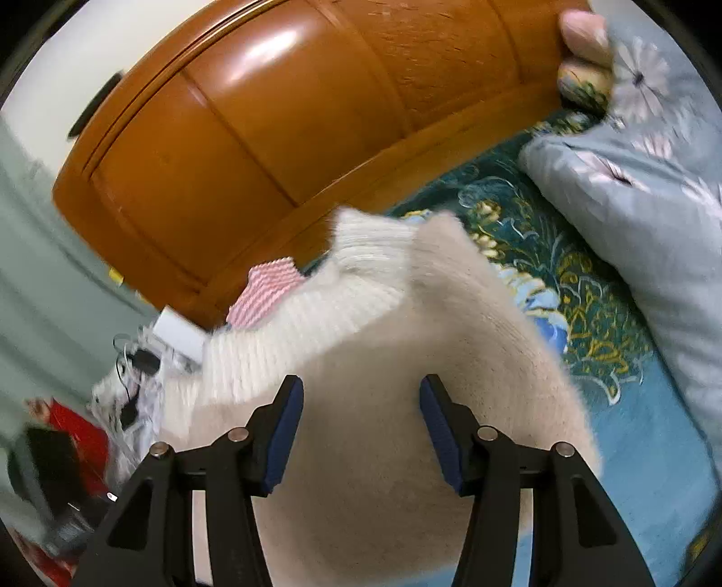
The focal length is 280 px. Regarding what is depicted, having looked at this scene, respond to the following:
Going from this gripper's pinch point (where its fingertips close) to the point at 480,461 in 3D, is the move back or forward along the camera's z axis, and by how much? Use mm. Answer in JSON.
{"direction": "back", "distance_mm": 64}

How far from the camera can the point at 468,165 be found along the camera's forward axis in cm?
51.2

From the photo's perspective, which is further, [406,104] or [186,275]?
[186,275]

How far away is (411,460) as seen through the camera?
0.337 feet

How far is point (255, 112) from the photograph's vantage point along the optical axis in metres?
0.36

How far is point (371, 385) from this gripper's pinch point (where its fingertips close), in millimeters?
4

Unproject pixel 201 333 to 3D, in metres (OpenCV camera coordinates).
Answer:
(-0.391, 0.058, 0.600)

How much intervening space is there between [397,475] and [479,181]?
21.41 inches

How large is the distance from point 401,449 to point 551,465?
0.214 feet

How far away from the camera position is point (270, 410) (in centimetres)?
9.1

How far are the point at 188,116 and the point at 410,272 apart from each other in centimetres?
49.2

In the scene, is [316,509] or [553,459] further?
[316,509]

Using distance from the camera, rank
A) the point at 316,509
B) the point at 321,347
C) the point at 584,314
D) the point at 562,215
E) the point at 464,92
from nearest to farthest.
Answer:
the point at 316,509 < the point at 321,347 < the point at 584,314 < the point at 562,215 < the point at 464,92

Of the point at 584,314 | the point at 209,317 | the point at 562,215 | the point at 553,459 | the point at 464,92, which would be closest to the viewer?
the point at 553,459

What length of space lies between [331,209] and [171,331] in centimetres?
46.4

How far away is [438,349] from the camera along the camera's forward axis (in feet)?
0.41

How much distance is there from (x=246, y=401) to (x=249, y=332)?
0.05 meters

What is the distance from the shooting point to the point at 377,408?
12.2cm

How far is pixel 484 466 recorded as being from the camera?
6.3 centimetres

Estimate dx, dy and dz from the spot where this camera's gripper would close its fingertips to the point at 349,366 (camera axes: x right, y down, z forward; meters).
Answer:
(-0.007, -0.007, 0.011)

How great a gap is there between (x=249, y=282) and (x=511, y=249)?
0.53 meters

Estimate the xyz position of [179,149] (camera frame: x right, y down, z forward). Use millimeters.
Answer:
(-326, -289, 354)

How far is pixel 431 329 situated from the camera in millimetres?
130

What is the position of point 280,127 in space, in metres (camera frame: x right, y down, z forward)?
(-0.142, -0.323, 0.397)

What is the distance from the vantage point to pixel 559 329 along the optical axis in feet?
0.90

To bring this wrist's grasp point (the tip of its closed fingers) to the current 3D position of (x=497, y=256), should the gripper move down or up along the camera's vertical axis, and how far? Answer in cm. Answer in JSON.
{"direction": "up", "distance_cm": 11.8}

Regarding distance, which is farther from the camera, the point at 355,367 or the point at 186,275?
the point at 186,275
